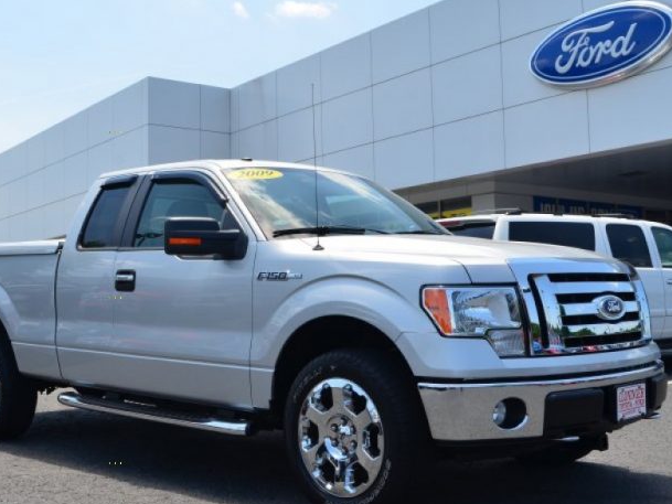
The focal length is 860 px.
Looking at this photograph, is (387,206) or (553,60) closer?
(387,206)

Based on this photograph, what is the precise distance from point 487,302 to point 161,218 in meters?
2.58

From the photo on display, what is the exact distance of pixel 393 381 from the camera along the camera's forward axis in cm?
424

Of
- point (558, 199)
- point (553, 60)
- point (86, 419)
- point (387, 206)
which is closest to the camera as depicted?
point (387, 206)

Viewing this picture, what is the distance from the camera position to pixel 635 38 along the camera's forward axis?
16.2 metres

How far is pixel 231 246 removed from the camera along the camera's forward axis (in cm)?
500

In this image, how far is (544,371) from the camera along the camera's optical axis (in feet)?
13.6

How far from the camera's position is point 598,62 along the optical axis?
1682 centimetres

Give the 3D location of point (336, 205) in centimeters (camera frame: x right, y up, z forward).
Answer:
(0, 30, 557)

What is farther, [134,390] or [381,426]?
[134,390]

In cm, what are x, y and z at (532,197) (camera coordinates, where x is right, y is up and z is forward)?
(497, 137, 2191)

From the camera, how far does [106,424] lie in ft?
25.6

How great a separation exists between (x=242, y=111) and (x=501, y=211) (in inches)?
729

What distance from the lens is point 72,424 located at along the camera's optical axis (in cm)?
781

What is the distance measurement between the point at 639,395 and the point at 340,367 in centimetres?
160

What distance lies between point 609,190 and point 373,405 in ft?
68.6

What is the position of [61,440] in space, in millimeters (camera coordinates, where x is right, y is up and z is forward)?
(-2219, -1523, 6984)

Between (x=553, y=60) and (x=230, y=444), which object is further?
(x=553, y=60)

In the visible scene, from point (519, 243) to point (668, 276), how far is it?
6.39 metres

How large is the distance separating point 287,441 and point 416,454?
0.84 metres

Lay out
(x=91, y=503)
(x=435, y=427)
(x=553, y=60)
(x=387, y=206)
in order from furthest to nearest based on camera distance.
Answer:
1. (x=553, y=60)
2. (x=387, y=206)
3. (x=91, y=503)
4. (x=435, y=427)

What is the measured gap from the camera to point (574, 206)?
23.8 m

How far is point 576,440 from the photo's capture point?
4466 millimetres
